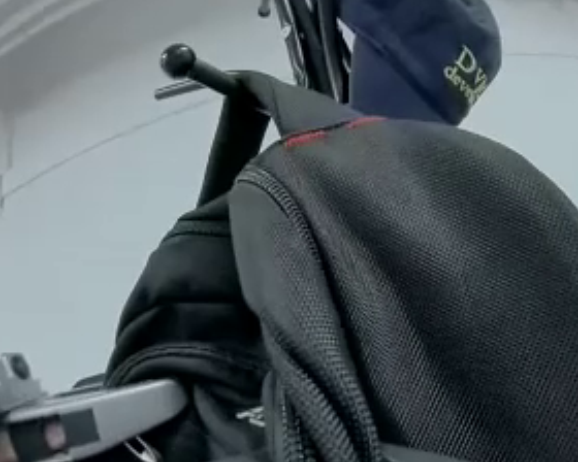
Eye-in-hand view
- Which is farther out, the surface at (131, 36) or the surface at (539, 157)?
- The surface at (131, 36).
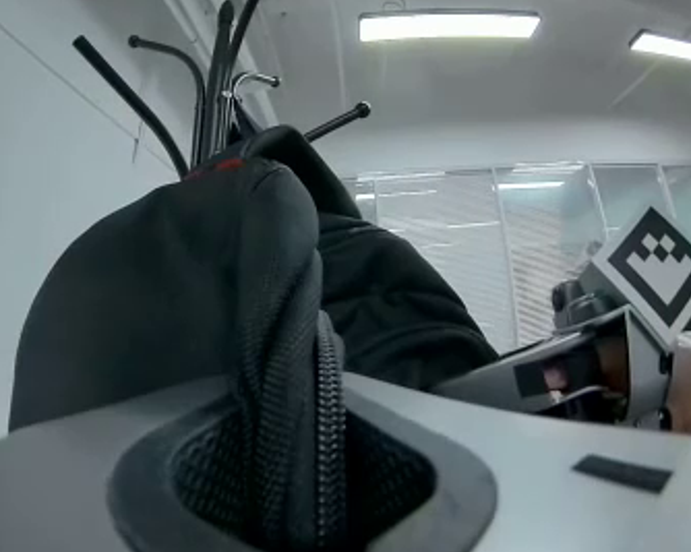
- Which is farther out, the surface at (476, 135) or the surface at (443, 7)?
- The surface at (476, 135).
